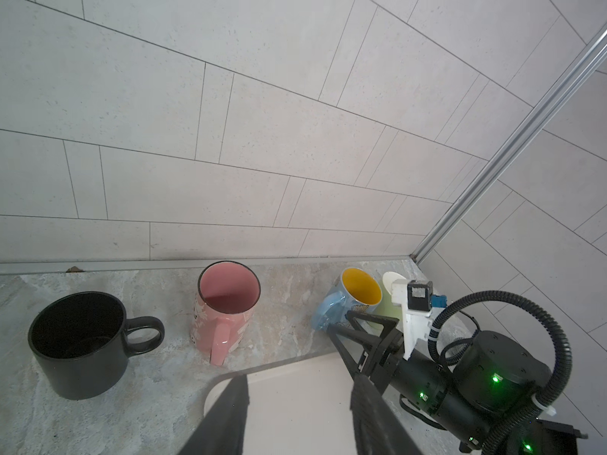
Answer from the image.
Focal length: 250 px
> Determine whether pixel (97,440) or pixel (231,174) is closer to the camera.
Pixel (97,440)
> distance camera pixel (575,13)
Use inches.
Approx. 19.3 inches
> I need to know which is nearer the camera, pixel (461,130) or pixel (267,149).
Pixel (267,149)
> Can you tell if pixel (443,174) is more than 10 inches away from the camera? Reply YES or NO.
YES
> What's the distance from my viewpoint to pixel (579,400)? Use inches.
Approx. 21.1 inches
